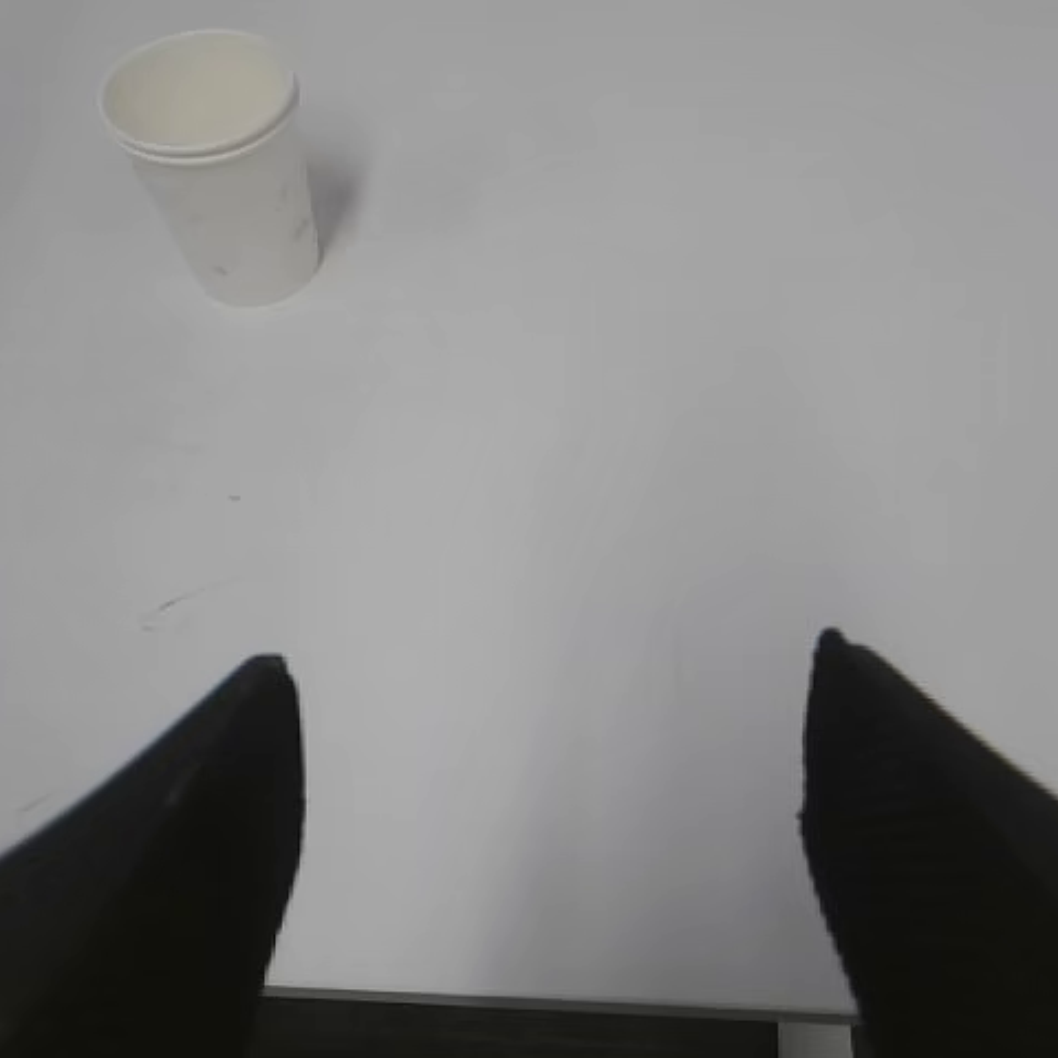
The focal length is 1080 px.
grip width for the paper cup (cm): 6
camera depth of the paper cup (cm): 39
